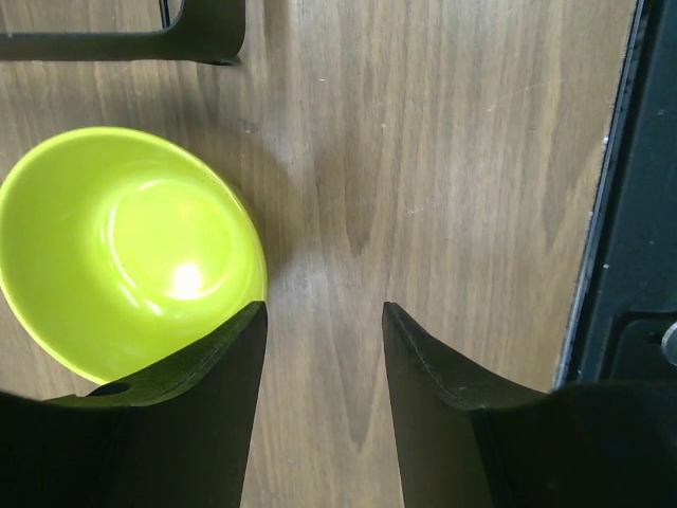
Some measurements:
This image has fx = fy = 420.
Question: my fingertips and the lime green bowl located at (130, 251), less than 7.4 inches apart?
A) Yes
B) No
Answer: A) Yes

